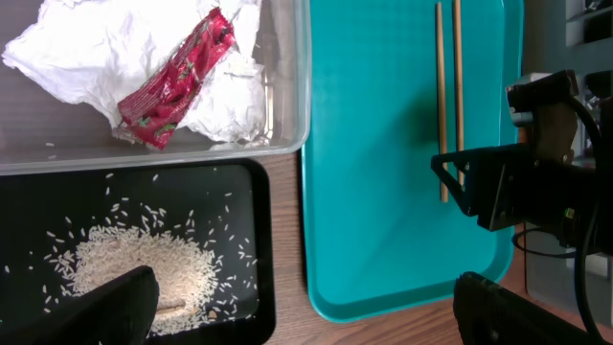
**Question:** For a straight-on approach to the red wrapper, what lateral and vertical repositioning does the gripper need first? (Unit: mm)
**Answer:** left 118, up 12

**Question:** Please find the distance between the teal tray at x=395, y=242 and the gripper's fingertips. (Unit: mm) Number only.
**Answer:** 316

**Question:** tcp to the red wrapper along the approach axis, how far
(Unit: mm) Number only.
**Answer:** 166

